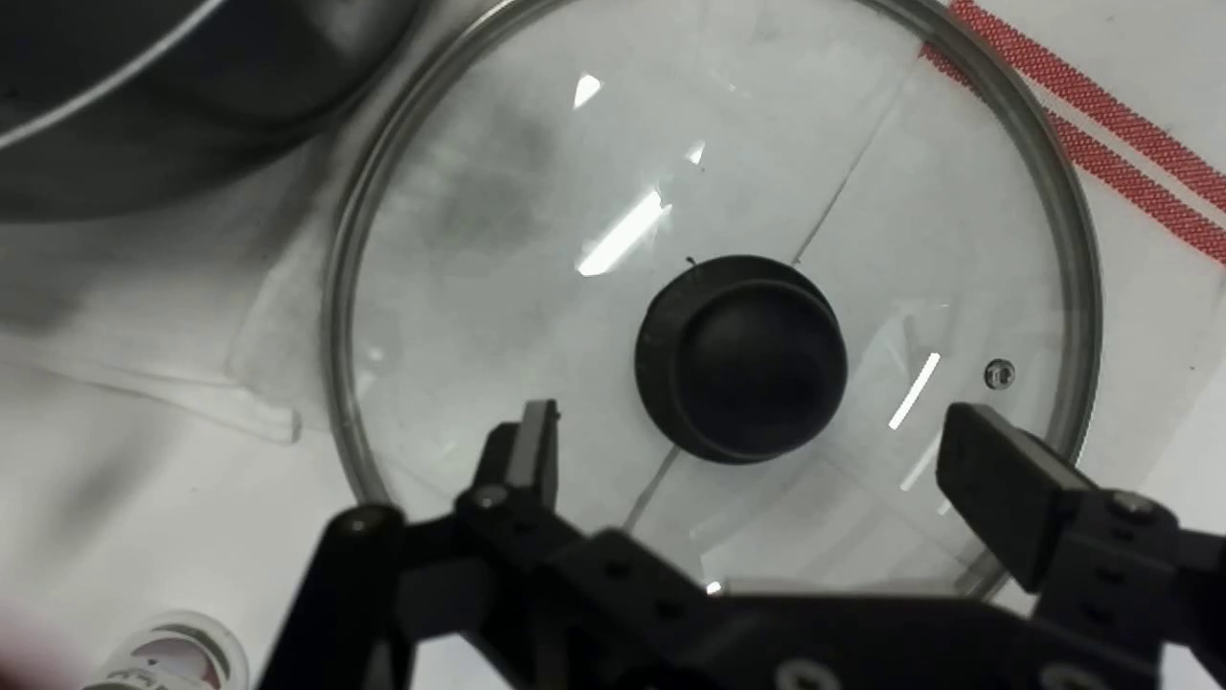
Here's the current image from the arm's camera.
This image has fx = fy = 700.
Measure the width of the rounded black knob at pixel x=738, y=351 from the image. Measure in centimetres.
It measures about 6.0 centimetres.

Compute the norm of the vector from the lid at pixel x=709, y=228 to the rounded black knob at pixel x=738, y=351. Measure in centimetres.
Somewhere around 6.0 centimetres.

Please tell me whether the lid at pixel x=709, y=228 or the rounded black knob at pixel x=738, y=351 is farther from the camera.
The lid is more distant.

